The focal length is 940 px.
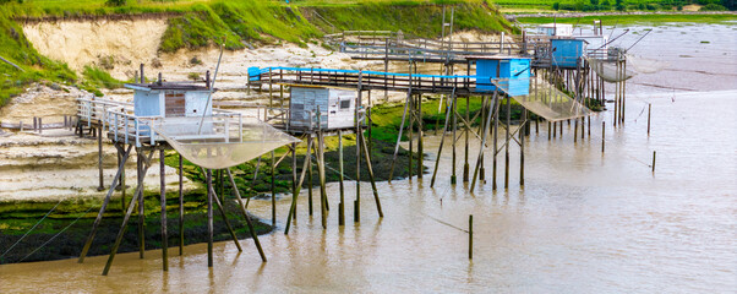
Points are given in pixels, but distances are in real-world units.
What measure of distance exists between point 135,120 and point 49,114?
10387mm

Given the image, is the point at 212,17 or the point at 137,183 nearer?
the point at 137,183

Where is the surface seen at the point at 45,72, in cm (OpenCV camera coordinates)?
(-1333, -306, 3869)

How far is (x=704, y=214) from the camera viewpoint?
113 ft

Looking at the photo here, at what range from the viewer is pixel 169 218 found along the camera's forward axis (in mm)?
29875

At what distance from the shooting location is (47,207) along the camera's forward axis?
28531 mm

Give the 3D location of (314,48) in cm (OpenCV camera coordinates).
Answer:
(-341, -617, 5866)

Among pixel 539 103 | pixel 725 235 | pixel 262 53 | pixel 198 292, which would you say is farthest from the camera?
pixel 262 53

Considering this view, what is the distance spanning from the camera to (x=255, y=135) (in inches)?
1099

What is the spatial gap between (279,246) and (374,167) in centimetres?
1272

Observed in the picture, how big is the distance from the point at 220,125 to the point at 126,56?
19.5 metres

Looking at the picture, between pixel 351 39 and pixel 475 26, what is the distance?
1635cm

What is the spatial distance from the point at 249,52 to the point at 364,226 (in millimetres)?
22790

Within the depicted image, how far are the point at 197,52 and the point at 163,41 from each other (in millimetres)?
1960

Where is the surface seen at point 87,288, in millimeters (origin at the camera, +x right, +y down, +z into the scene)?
(-7478, 3763, 24922)

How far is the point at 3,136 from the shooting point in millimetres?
30500

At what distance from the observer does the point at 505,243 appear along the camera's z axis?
99.1 feet

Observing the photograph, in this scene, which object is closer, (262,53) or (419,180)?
(419,180)

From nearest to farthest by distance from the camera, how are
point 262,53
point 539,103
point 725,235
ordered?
point 725,235 < point 539,103 < point 262,53

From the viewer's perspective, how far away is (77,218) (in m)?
28.8

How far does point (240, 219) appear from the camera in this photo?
31.5 m

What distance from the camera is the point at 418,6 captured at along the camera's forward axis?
77312 mm

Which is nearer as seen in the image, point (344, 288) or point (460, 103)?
point (344, 288)
